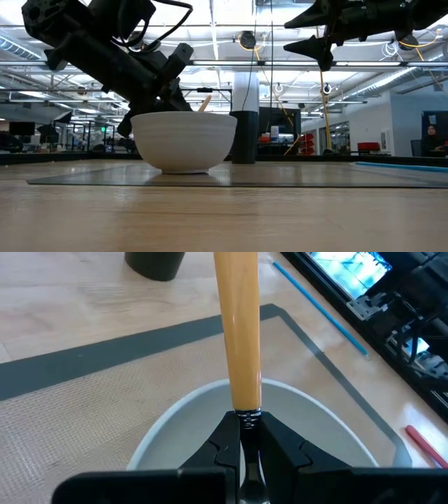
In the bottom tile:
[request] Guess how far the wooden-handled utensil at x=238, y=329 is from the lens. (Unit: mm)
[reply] 91mm or so.
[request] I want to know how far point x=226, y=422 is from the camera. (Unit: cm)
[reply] 9.2cm, roughly.
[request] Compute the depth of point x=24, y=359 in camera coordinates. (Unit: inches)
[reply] Approximately 5.7in.
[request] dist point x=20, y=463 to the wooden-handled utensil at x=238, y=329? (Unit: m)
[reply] About 0.132m, straight-line.
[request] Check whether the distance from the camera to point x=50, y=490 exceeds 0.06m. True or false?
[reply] True
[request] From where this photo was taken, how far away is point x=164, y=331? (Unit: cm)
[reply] Depth: 21.7cm.
